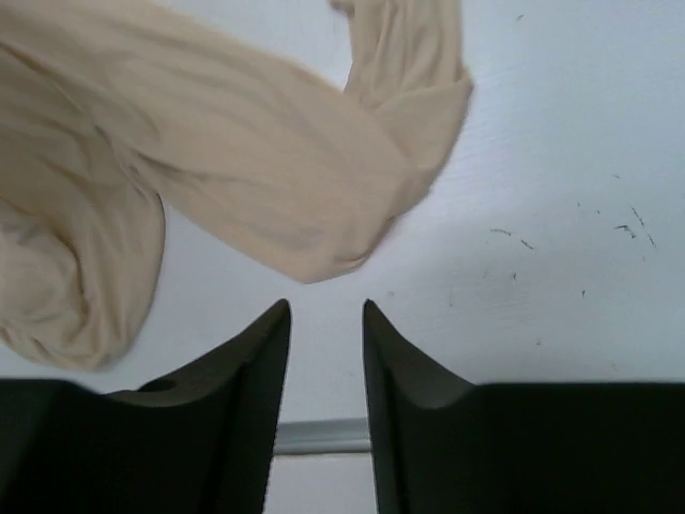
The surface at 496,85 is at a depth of 32 cm.
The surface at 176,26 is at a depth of 39 cm.
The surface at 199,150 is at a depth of 40 cm.
